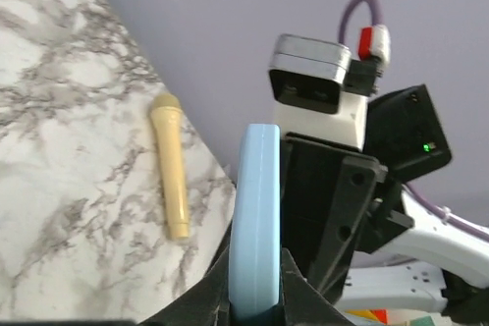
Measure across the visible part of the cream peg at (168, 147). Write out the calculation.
Physical span ≈ 23.4 cm
Edge pixels: (165, 93), (174, 239)
Span in the image = sqrt((174 - 165)^2 + (239 - 93)^2) = 146 px
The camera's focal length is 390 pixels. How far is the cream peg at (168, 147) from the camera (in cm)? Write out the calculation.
Distance from the camera = focal length * physical span / span in the image = 390 * 23.4 / 146 = 62.5 cm
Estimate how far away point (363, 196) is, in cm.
22.6
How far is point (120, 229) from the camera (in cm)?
49.3
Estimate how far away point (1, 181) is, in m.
0.384
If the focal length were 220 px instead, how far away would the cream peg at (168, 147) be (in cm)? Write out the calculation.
Distance from the camera = focal length * physical span / span in the image = 220 * 23.4 / 146 = 35.3 cm
